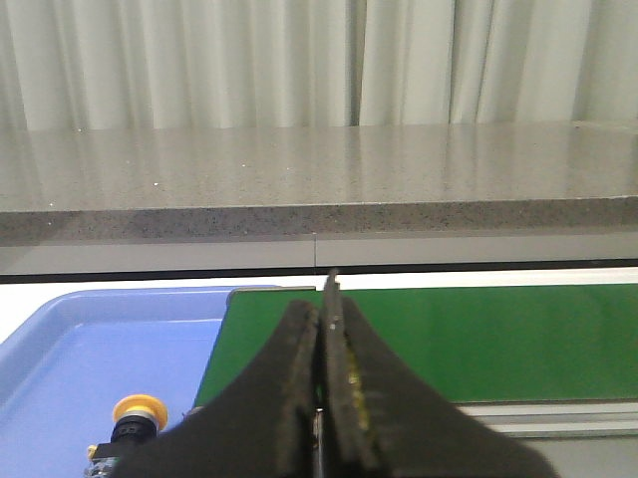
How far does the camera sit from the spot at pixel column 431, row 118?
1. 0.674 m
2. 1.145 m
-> 2.
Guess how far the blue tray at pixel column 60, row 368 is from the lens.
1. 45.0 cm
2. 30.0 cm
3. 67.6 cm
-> 1.
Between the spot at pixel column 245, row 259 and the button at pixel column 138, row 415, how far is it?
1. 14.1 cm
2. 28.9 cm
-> 2.
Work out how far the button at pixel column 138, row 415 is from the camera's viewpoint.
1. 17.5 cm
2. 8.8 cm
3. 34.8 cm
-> 3.
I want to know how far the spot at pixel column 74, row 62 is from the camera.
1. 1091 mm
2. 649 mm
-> 1.
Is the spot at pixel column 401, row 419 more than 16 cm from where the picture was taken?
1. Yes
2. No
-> 2.
